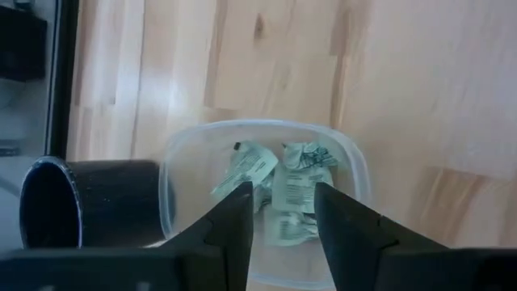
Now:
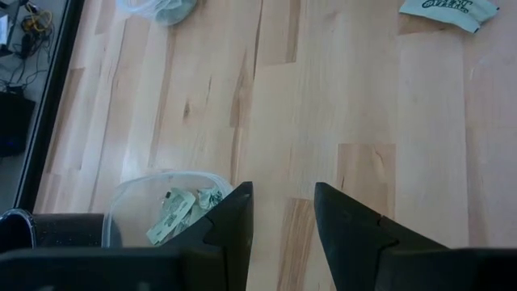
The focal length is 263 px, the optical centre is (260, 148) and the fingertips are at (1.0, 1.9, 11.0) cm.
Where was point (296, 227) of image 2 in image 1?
[435, 205]
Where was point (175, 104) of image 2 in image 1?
[241, 18]
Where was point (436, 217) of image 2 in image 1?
out of view
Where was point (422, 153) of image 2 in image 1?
out of view
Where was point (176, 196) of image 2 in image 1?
[249, 150]
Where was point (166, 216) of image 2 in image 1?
[236, 175]
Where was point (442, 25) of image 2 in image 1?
out of view
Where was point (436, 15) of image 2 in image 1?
out of view
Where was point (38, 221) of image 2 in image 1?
[78, 174]
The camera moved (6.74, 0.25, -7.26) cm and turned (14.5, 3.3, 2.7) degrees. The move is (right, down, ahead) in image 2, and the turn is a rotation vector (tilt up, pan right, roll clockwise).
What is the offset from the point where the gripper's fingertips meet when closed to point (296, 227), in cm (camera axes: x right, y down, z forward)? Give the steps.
Same point in image 1: (435, 205)
Lens distortion: small
Corrected for the turn = (435, 205) rotated by (-14.5, -3.3, -2.7) degrees = (432, 268)
Parallax in x = 432 − 296 = 136 px
Pixels from centre = 432 − 260 = 172 px
Depth = (focal length × move right − pixels from centre × move ahead) / parallax = (263 × 6.74 − 172 × (-7.26)) / 136 = (1772.62 − (-1248.72)) / 136 = 3021.34 / 136 = 22.2 cm
Right of the camera = (x − centre x) × depth / focal length = (296 − 260) × 22.2 / 263 = 3.0 cm
Down from the camera = (y − centre y) × depth / focal length = (227 − 148) × 22.2 / 263 = 6.7 cm
From the fingertips = (right, down, depth) − fingertips = (3.0, 6.7, 22.2) − (1.0, 1.9, 11.0) = (2.0, 4.8, 11.2) cm
Between the fingers? no
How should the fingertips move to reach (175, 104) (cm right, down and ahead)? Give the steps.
Same point in image 1: (241, 18)
Lens distortion: small
Corrected for the turn = (241, 18) rotated by (-14.5, -3.3, -2.7) degrees = (224, 94)
Parallax in x = 224 − 175 = 49 px
Pixels from centre = 224 − 260 = -36 px
Depth = (focal length × move right − pixels from centre × move ahead) / parallax = (263 × 6.74 − (-36) × (-7.26)) / 49 = (1772.62 − 261.36) / 49 = 1511.26 / 49 = 30.8 cm
Right of the camera = (x − centre x) × depth / focal length = (175 − 260) × 30.8 / 263 = -10.0 cm
Down from the camera = (y − centre y) × depth / focal length = (104 − 148) × 30.8 / 263 = -5.2 cm
From the fingertips = (right, down, depth) − fingertips = (-10.0, -5.2, 30.8) − (1.0, 1.9, 11.0) = (-11.0, -7.1, 19.8) cm
Between the fingers? no
